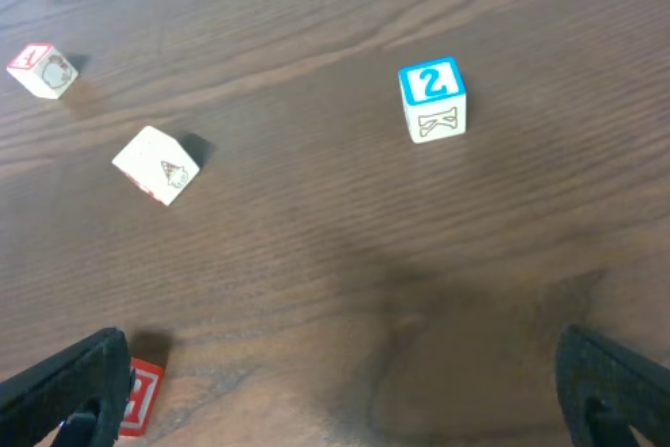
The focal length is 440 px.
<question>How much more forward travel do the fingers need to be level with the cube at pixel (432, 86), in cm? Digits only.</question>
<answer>15.5</answer>
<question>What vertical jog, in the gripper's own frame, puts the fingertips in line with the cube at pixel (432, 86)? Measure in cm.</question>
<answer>up: 3.2</answer>
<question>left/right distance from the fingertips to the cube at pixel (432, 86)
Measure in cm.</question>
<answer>right: 4.7</answer>
